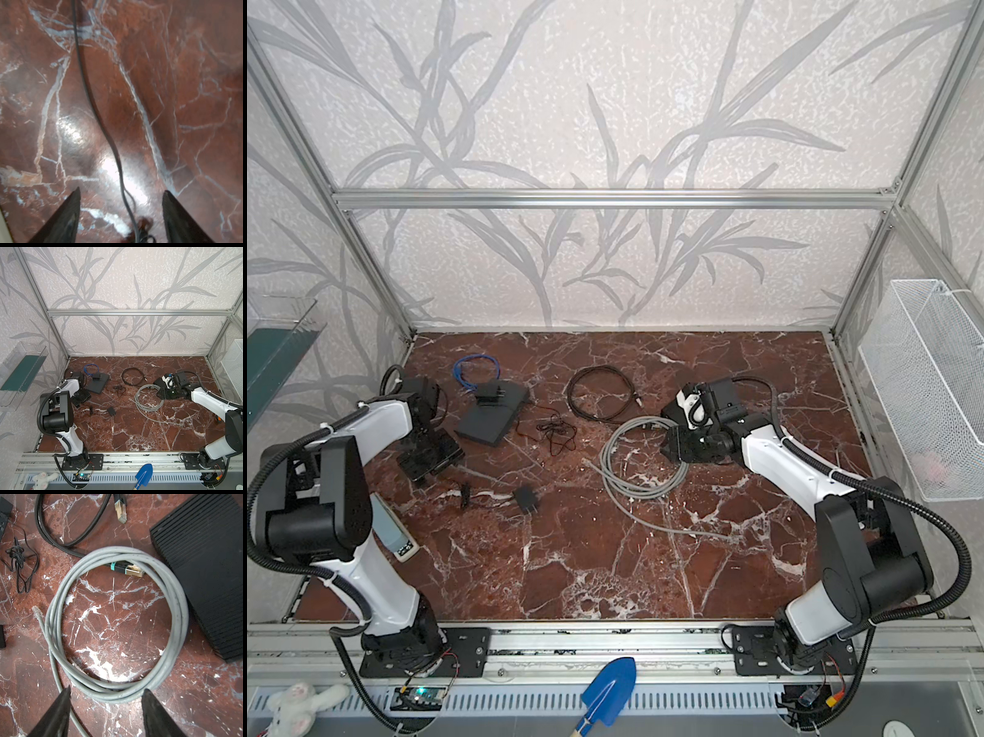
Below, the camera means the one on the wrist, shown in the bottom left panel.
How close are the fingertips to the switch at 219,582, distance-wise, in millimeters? 130
